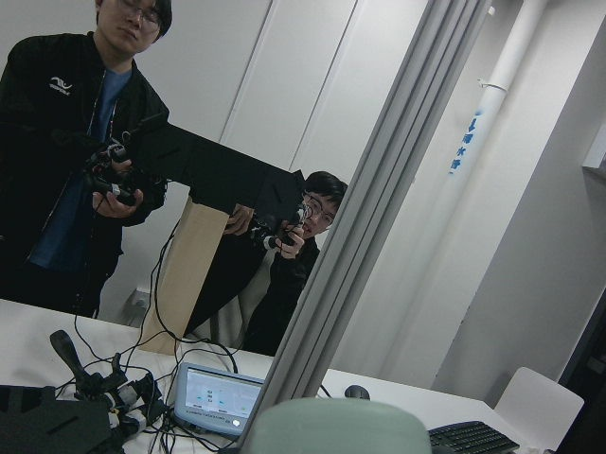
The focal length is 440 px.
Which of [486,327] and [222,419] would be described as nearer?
[222,419]

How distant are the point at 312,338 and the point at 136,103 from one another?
1137 mm

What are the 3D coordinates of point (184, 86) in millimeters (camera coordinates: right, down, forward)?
(-567, -681, 2095)

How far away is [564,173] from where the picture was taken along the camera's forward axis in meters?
2.184

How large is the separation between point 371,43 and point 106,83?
4.982ft

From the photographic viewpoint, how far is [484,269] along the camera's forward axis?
7.220 ft

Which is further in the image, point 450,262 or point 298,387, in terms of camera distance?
point 450,262

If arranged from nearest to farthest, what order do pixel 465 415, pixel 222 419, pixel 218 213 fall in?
1. pixel 222 419
2. pixel 218 213
3. pixel 465 415

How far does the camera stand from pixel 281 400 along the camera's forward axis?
0.532 meters

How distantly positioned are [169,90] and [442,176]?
163.6cm

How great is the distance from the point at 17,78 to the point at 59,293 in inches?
24.96

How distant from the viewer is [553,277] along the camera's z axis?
236.1 centimetres

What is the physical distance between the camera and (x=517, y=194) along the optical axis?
7.072ft

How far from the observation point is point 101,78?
1279 mm

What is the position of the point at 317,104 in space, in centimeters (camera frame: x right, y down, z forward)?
(7.5, -66.4, 233.7)

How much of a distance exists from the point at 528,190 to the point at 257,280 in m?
1.465

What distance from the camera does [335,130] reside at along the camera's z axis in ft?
7.957

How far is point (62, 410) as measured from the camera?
2.026 feet

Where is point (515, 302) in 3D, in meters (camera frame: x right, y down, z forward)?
(1.116, 0.383, 2.318)

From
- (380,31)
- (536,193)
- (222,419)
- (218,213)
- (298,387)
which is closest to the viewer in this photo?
(298,387)

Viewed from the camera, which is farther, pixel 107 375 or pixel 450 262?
pixel 450 262

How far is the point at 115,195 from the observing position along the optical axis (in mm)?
1181

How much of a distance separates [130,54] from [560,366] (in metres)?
2.740
